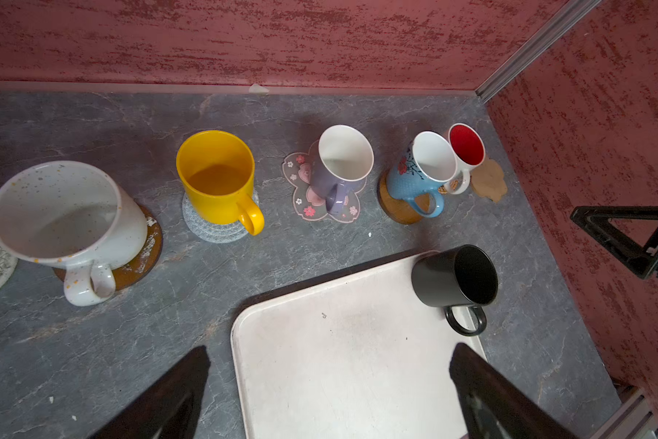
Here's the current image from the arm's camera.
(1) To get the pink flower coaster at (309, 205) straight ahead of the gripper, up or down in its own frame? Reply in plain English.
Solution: In the tool frame, pointing straight at the pink flower coaster at (309, 205) requires the gripper to move down.
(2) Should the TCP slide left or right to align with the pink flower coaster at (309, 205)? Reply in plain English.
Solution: Left for the pink flower coaster at (309, 205).
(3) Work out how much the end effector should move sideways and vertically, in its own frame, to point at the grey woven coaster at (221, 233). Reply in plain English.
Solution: The in-plane displacement from the gripper axis to the grey woven coaster at (221, 233) amounts to 153 mm to the left and 90 mm down.
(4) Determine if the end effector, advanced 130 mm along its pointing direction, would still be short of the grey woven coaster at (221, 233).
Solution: Yes
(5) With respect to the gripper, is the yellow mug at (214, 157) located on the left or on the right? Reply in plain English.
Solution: The answer is left.
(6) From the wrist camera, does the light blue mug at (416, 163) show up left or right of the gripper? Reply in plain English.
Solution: I'm going with right.
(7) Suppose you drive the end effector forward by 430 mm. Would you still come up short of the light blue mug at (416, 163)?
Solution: No
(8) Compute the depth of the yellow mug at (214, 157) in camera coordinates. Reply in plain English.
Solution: The camera is 330 mm from the yellow mug at (214, 157).
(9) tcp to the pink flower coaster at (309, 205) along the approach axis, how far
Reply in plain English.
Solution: The pink flower coaster at (309, 205): 315 mm.
